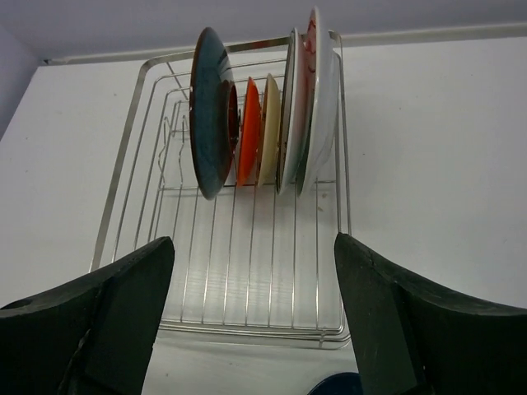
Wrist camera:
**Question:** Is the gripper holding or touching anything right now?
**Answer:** No, nothing.

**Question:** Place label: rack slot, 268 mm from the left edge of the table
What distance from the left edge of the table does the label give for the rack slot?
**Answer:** The label gives 268 mm.

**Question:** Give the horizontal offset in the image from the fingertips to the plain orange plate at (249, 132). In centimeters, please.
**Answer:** Left by 1.1 centimeters.

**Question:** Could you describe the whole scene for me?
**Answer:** A metal wire rack stands on a white surface with several plates upright at its far end, including dark, orange, cream and white ones. The black fingers of a gripper reach in from the lower left and lower right. Part of a dark blue object shows at the bottom edge.

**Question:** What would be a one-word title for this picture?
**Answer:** Dishrack

